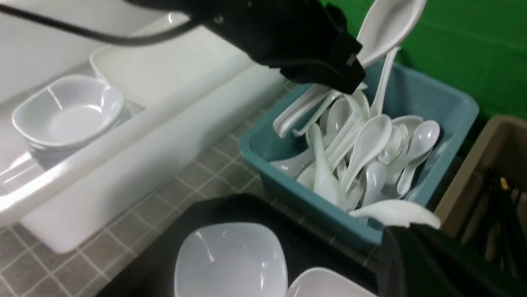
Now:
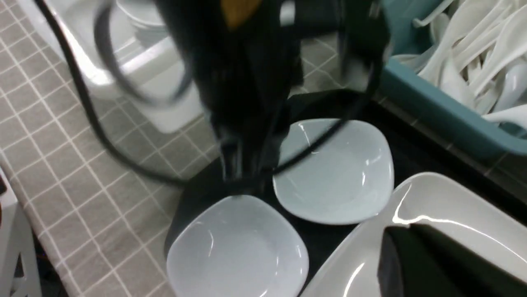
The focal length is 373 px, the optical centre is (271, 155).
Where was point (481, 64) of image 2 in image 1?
[346, 165]
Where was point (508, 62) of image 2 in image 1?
[366, 162]
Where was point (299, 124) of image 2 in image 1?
[197, 233]
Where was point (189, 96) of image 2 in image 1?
[85, 214]
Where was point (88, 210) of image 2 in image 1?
out of view
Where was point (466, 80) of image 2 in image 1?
[337, 179]
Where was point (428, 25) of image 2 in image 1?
[304, 134]
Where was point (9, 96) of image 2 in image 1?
out of view
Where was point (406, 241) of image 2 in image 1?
on the gripper
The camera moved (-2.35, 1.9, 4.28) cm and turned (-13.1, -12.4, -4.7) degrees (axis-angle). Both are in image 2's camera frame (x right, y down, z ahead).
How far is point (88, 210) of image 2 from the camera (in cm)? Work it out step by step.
Match in image 1: out of view, so can't triangulate
Depth by eye ≈ 44.1 cm
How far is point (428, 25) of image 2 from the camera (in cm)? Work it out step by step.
Match in image 1: (304, 134)
Lens distortion: small
Without the rotation = (304, 134) rotated by (13.1, 12.4, 4.7) degrees = (397, 49)
Disparity in x = 397 - 428 = -31 px
Pixels from centre = 397 - 271 = 126 px
Depth = (focal length × move right - pixels from centre × move ahead) / disparity = (373 × (-2.35) - 126 × 4.28) / (-31) = (-876.55 - 539.28) / (-31) = -1415.83 / (-31) = 45.7 cm
